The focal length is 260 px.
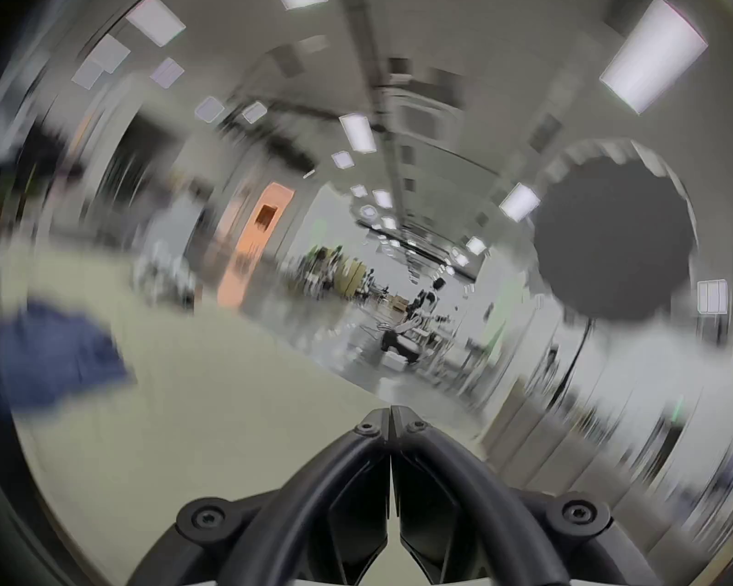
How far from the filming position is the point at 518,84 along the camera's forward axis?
10.245ft

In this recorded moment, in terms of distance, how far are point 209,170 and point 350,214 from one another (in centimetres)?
467.0

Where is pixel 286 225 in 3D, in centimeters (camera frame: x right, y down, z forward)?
(-243.4, -202.4, 752.7)

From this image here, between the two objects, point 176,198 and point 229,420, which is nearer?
point 229,420

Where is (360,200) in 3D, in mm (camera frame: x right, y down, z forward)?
(-222, -2877, 7841)

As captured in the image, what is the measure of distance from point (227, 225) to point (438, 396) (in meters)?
7.25

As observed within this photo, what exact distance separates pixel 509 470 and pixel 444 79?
6.00 m

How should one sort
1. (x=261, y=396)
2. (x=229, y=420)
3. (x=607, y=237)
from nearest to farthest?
1. (x=229, y=420)
2. (x=261, y=396)
3. (x=607, y=237)

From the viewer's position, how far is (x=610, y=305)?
835mm

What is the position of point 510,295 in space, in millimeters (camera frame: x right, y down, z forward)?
(2474, 34, 4049)

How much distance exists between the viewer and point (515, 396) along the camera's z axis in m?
0.98

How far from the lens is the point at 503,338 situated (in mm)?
3588

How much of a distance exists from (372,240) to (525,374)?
6.52 metres

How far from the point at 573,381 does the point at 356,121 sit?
1006.6cm

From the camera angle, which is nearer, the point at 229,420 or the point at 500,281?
the point at 229,420

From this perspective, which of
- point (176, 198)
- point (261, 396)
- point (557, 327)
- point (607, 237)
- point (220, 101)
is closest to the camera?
point (261, 396)

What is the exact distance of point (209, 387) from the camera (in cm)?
59.6

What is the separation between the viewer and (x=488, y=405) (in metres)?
2.96

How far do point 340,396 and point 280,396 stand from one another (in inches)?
11.34

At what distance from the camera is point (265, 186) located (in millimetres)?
7149

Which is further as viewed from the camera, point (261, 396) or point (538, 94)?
point (538, 94)

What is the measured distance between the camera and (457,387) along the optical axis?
14.051 feet

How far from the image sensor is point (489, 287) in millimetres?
5856
